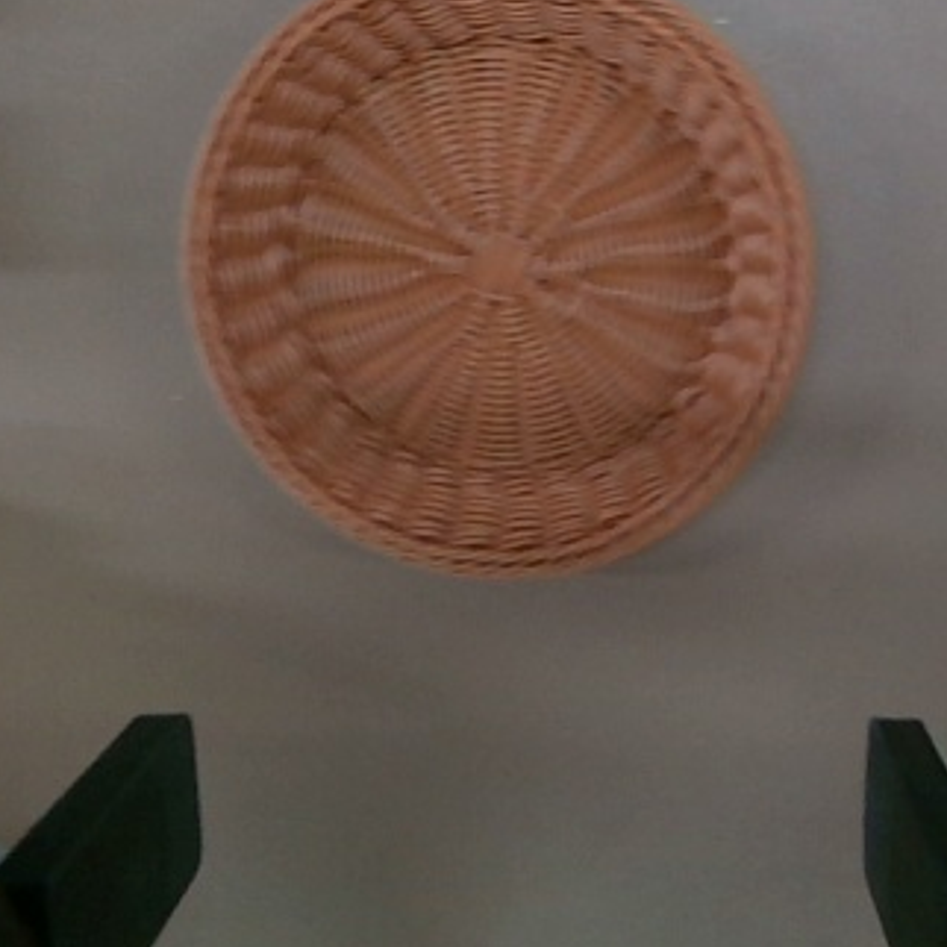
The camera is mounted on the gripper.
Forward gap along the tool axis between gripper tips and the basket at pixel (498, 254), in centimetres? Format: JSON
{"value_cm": 41.9}
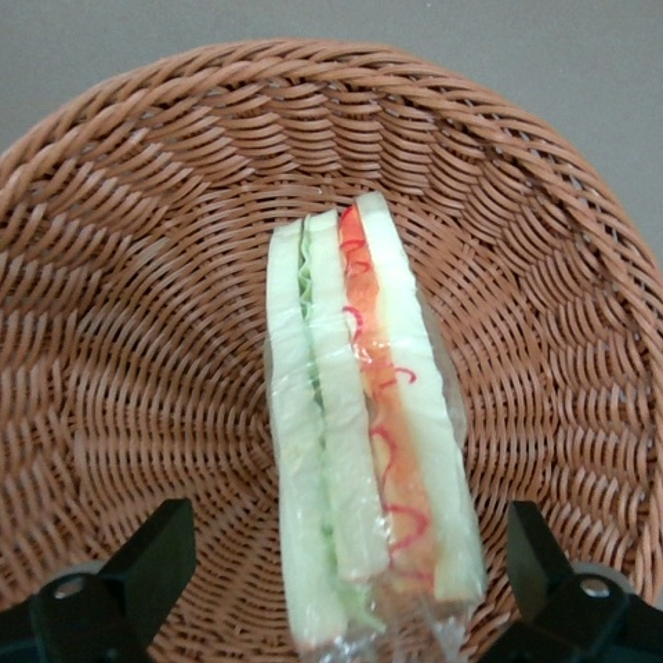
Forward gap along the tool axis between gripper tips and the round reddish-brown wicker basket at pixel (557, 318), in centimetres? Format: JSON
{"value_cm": 7.4}
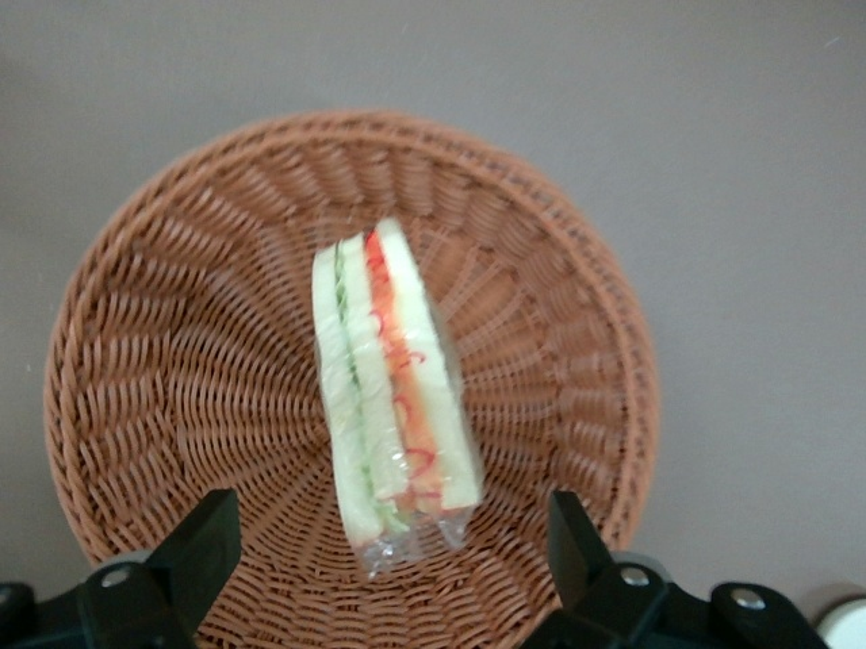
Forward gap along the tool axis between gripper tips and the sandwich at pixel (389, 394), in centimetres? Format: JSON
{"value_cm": 3.9}
